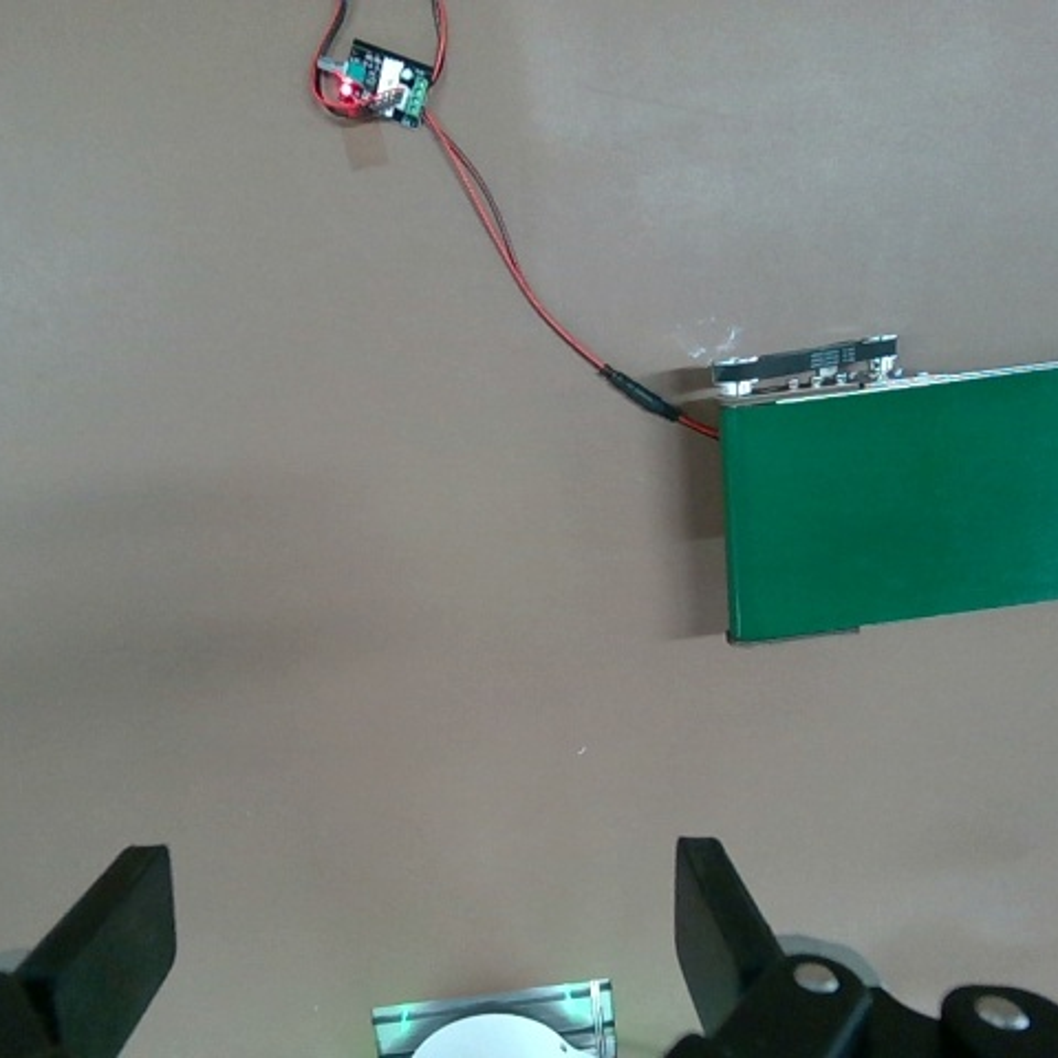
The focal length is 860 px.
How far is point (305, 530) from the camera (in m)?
0.58
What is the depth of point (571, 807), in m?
0.65
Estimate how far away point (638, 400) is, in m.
0.56
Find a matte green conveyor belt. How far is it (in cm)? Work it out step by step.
Position in the image: (948, 494)
Edge pixels: (942, 377), (968, 609)
Size in the image = √((968 − 942)² + (609 − 377)²) = 233 px
True size ≈ 14.7 cm
Distance from the camera = focal length × true size ÷ size in the image = 860 × 14.7 ÷ 233 = 54.3 cm
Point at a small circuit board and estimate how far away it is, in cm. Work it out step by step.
Position in the image: (391, 78)
Edge pixels: (347, 70), (426, 99)
Size in the image = √((426 − 347)² + (99 − 70)²) = 84 px
True size ≈ 4.8 cm
Distance from the camera = focal length × true size ÷ size in the image = 860 × 4.8 ÷ 84 = 49.1 cm
